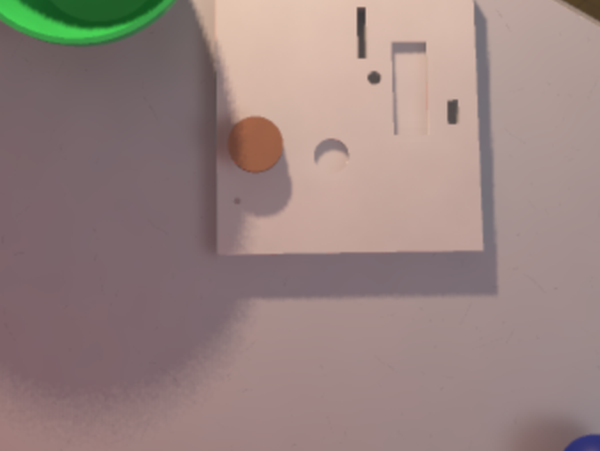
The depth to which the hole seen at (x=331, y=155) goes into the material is 0.4 centimetres.
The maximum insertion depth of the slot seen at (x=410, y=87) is 0.4 centimetres.
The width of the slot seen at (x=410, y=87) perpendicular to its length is 2.6 centimetres.
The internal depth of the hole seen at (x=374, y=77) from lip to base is 1.2 centimetres.
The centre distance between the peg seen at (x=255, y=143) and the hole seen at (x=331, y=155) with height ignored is 5.6 centimetres.
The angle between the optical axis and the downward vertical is 2 degrees.
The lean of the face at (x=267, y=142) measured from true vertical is 90 degrees.
